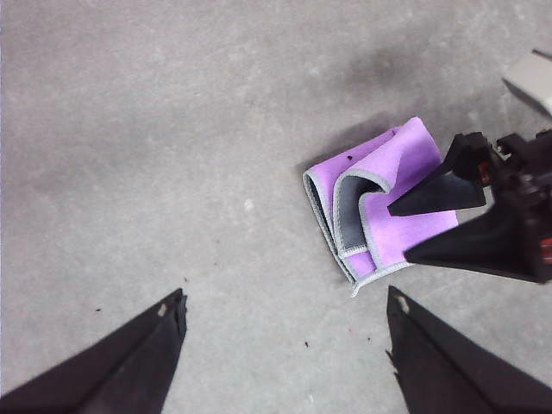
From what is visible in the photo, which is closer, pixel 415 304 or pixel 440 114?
pixel 415 304

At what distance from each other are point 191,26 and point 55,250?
23.1 cm

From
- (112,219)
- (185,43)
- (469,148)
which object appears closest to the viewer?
(469,148)

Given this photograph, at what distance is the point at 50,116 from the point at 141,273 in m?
0.15

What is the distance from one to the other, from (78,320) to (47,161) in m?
0.14

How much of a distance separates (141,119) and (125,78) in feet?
0.12

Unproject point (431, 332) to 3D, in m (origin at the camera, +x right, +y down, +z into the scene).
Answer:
(0.035, 0.031, 0.096)

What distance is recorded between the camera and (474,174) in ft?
0.92

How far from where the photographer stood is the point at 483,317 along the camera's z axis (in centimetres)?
40.2

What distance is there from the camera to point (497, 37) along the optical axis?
0.43 meters

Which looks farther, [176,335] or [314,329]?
[314,329]

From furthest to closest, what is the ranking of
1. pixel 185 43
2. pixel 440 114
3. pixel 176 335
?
1. pixel 440 114
2. pixel 185 43
3. pixel 176 335

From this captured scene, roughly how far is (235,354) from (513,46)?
1.430 feet

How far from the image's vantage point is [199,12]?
1.203 ft

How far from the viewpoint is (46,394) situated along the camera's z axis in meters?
0.07

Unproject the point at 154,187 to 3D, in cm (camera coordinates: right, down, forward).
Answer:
(-11.7, -1.7, 34.7)

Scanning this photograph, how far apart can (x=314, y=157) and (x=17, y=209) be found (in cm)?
25.8

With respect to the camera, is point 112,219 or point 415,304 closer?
point 415,304

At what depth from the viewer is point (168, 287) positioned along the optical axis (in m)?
0.34

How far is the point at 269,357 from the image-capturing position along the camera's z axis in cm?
35.5

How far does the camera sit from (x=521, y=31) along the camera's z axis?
43.7 cm

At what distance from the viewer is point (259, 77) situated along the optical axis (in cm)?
37.3

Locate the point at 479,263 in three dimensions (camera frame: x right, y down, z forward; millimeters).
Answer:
(112, 33, 230)
